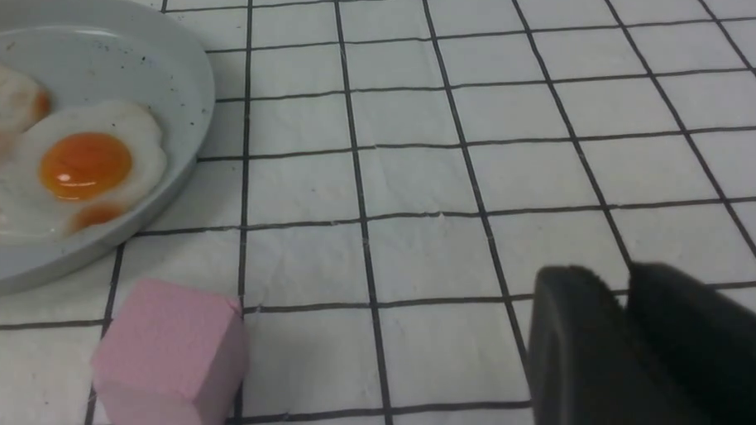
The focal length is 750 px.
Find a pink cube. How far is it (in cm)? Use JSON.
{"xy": [169, 361], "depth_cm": 22.0}
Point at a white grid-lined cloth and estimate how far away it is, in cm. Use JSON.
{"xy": [510, 37], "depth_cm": 38.3}
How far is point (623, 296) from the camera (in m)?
0.267
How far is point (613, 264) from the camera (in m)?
0.278
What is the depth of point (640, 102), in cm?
34.3
